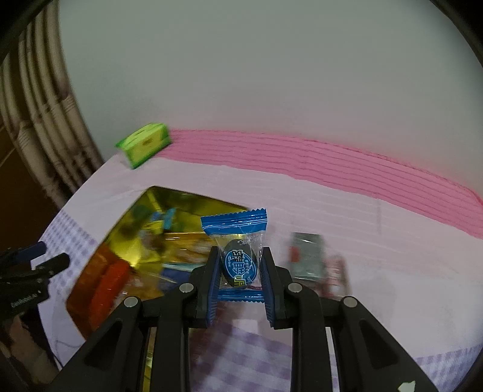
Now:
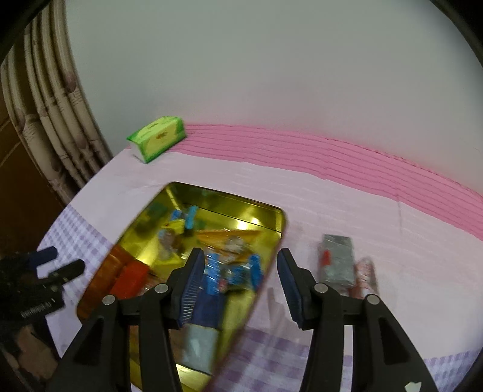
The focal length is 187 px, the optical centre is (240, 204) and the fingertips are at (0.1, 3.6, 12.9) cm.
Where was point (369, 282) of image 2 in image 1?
[338, 279]
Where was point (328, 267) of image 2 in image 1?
[296, 264]
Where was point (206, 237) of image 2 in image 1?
[177, 238]
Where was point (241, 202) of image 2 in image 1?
[217, 204]
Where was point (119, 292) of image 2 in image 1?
[104, 288]
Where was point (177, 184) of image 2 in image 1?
[158, 188]
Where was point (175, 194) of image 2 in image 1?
[157, 198]
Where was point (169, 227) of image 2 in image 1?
[149, 227]
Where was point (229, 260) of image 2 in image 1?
[199, 261]
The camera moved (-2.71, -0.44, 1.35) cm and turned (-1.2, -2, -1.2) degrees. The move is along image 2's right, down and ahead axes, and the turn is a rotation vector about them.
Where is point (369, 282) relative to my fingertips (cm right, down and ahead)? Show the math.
In image 1: (338, 279)
Lens distortion: too large to triangulate
Depth by eye ≈ 14.1 cm
Right of the camera ≈ 12.9 cm
Down from the camera ≈ 7.8 cm
Offset = (right, down, depth) - fingertips = (12.9, 7.8, 14.1) - (0.1, 3.6, 12.9) = (12.8, 4.2, 1.2) cm
Between the fingers? no
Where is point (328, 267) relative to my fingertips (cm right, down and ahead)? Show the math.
In image 1: (296, 264)
Lens distortion: too large to triangulate
Depth by eye ≈ 16.7 cm
Right of the camera ≈ 9.0 cm
Down from the camera ≈ 6.5 cm
Offset = (right, down, depth) - fingertips = (9.0, 6.5, 16.7) - (0.1, 3.6, 12.9) = (8.9, 2.9, 3.8) cm
Between the fingers? no
